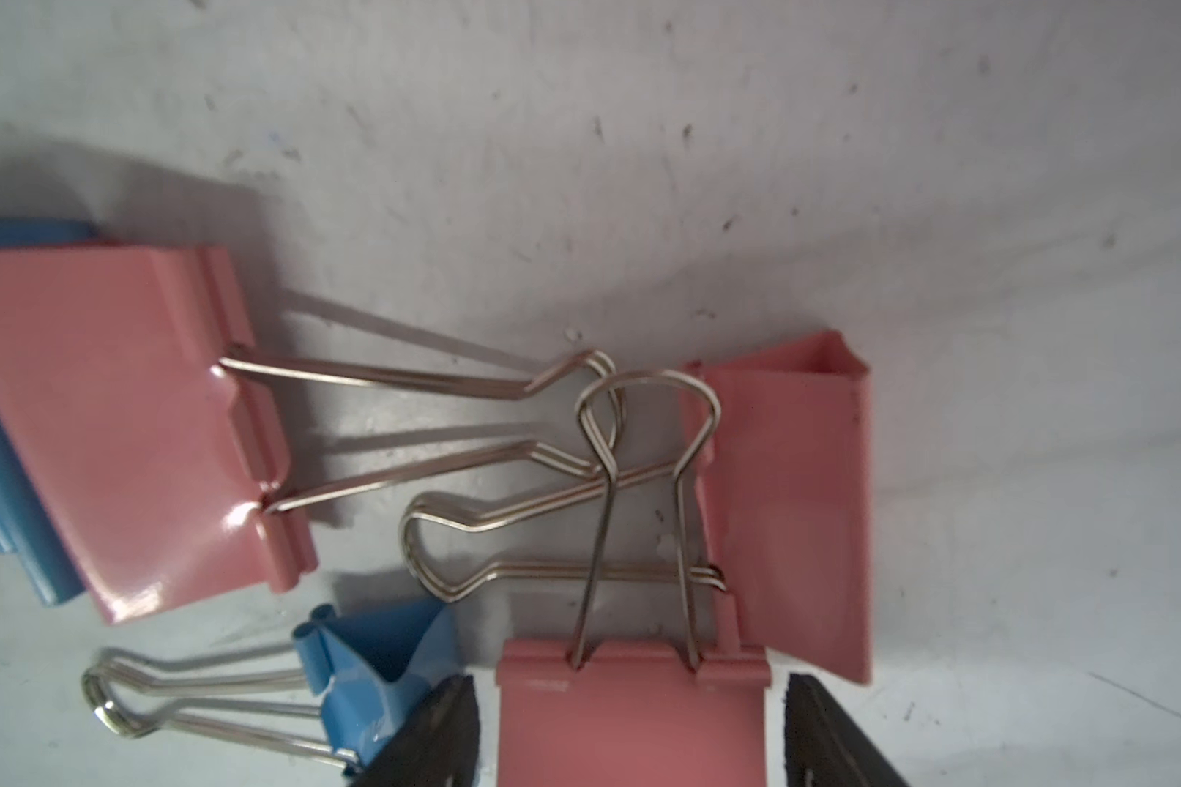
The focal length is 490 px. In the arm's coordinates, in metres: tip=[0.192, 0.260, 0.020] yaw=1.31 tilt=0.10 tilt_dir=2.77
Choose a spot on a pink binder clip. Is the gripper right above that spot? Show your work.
Pink binder clip: pixel (631, 735)
Where the gripper would land: (636, 703)
Error right in the image ≈ 0.000 m
Error up in the image ≈ -0.003 m
Image right, in the arm's axes = (cos(yaw), sin(yaw)) = (cos(1.31), sin(1.31)) = (0.258, 0.966)
Image up, in the arm's axes = (-sin(yaw), cos(yaw)) = (-0.966, 0.258)
Move = error right × image right + error up × image up = 0.000 × (0.258, 0.966) + (-0.003) × (-0.966, 0.258) = (0.003, -0.001) m
Goal = tip + move = (0.192, 0.260) + (0.003, -0.001) = (0.195, 0.259) m
Distance to move = √(0.003² + (-0.001)²) = 0.003 m
Lined up (within 0.02 m)? 0.003 < 0.02, so yes
